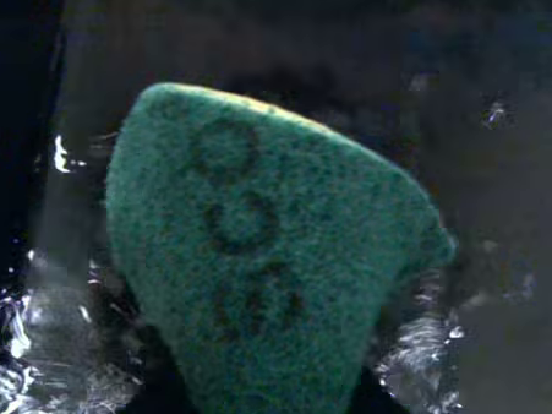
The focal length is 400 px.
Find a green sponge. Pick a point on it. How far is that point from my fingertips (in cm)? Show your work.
Where the fingertips would meet: pixel (262, 335), depth: about 9.5 cm
Green sponge: pixel (276, 228), depth: about 6.8 cm
Forward = object depth - fingertip depth = 6.8 - 9.5 = -2.7 cm
Right of the fingertips: about 0.3 cm
Down from the fingertips: about -2.8 cm
Total distance = sqrt(forward^2 + right^2 + down^2) = sqrt((-2.7)^2 + 0.3^2 + (-2.8)^2) = 3.9 cm
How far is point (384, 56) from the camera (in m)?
0.09
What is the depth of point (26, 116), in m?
0.09
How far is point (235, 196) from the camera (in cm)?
6.8
